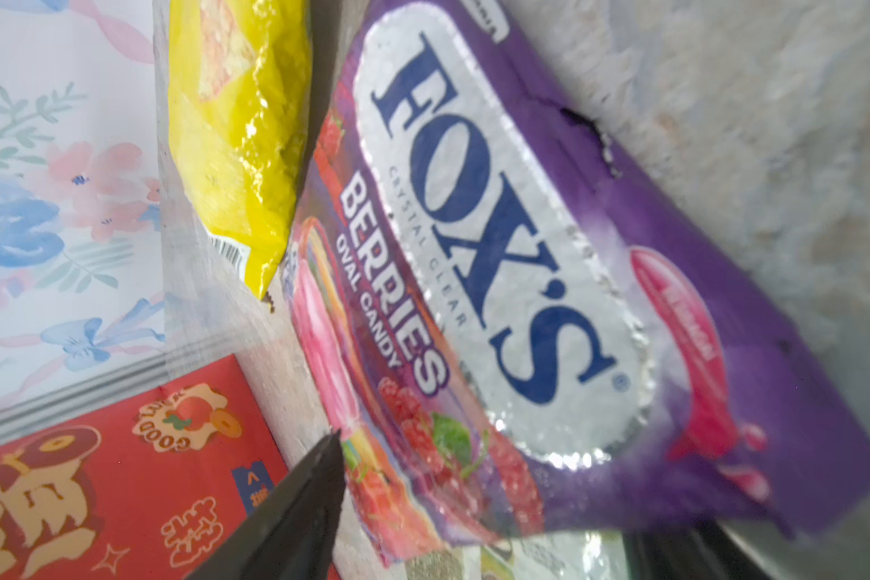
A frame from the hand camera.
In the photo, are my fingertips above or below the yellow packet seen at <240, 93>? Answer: below
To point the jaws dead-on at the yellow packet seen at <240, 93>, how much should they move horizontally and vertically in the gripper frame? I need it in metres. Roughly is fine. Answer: left by 0.08 metres and up by 0.07 metres
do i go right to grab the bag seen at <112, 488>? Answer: no
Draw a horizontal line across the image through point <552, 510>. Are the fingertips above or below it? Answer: above
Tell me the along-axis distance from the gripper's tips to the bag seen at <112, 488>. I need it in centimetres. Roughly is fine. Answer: around 8 centimetres
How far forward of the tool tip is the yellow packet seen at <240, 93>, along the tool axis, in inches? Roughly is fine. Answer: around 3 inches
